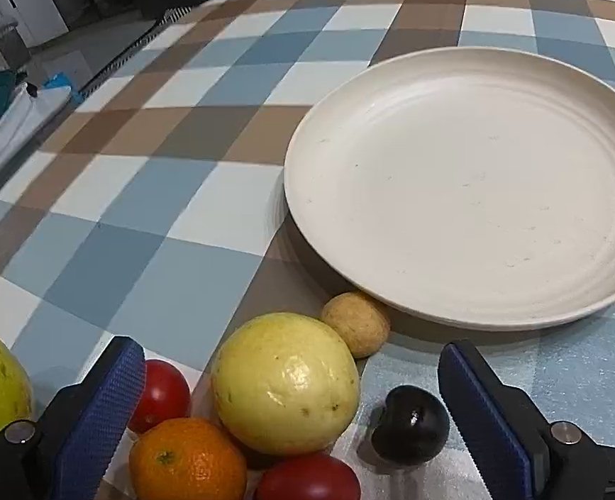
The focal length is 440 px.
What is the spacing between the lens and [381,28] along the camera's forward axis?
36.7 centimetres

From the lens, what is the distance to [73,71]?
2.09 metres

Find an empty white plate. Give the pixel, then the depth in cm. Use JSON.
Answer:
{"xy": [477, 181], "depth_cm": 21.5}

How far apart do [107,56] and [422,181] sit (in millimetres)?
2405

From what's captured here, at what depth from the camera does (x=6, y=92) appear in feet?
2.24

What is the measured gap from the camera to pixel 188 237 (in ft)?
0.80

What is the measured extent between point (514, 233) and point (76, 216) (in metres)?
0.28

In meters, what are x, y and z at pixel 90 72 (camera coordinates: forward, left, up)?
(1.971, 1.150, 0.936)

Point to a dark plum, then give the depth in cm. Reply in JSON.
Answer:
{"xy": [409, 425], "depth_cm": 13.2}

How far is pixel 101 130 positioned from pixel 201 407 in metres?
0.30

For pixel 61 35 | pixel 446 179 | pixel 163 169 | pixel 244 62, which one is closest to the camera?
pixel 446 179

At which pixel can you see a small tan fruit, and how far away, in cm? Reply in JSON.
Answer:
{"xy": [356, 323], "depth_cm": 16.1}

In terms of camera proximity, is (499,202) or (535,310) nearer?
(535,310)

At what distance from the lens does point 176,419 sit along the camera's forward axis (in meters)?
0.14

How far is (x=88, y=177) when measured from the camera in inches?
12.48

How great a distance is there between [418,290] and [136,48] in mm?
2314

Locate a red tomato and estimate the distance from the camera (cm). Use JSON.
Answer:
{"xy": [306, 493], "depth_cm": 12.1}

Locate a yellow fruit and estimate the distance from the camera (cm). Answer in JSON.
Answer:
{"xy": [285, 383], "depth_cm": 13.1}

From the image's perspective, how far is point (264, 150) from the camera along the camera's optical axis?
0.918ft

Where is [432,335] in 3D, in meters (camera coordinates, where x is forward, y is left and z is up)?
(0.173, -0.052, -0.036)

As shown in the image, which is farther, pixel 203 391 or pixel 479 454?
pixel 203 391

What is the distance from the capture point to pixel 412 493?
135mm
